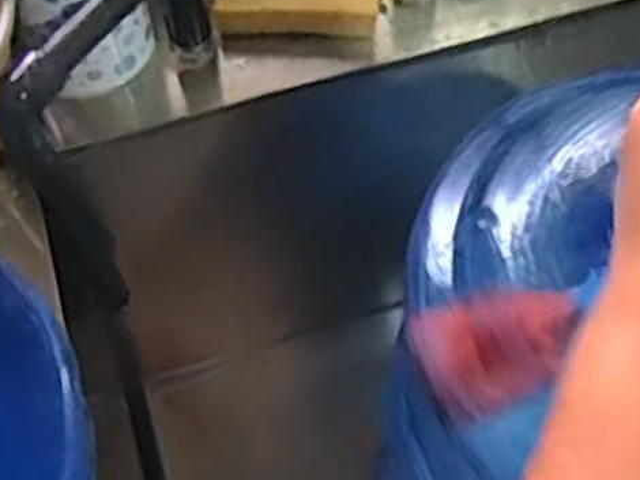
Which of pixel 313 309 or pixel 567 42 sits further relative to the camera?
pixel 313 309

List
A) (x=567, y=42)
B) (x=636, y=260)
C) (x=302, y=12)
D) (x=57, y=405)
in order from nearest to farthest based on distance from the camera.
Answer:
(x=636, y=260)
(x=57, y=405)
(x=302, y=12)
(x=567, y=42)

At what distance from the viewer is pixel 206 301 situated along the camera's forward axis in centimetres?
103.4

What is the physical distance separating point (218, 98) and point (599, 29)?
0.864 ft

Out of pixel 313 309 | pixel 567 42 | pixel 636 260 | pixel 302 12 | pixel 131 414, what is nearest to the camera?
pixel 636 260

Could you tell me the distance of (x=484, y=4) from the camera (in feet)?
2.21

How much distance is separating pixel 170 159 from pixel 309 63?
373 millimetres

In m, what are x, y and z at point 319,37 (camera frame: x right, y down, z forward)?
(-0.001, -0.129, 0.648)

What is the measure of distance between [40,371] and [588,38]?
447mm

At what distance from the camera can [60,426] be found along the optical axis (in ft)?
1.45

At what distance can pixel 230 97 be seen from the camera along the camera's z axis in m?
0.69

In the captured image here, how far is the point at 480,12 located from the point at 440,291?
27.2 cm

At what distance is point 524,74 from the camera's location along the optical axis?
713mm

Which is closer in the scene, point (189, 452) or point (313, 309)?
point (189, 452)

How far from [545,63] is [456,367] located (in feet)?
1.12

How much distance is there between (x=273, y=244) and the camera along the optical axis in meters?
1.07

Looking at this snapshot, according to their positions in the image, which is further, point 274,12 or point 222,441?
point 222,441

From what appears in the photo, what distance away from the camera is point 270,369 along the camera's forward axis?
3.503 ft

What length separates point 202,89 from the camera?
26.63 inches

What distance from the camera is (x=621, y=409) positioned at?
0.35 m

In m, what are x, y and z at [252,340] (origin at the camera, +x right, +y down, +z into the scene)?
(-0.070, 0.103, 1.058)

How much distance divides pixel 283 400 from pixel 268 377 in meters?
0.03

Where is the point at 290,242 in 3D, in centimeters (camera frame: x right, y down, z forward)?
(-3.1, 0.3, 107.4)
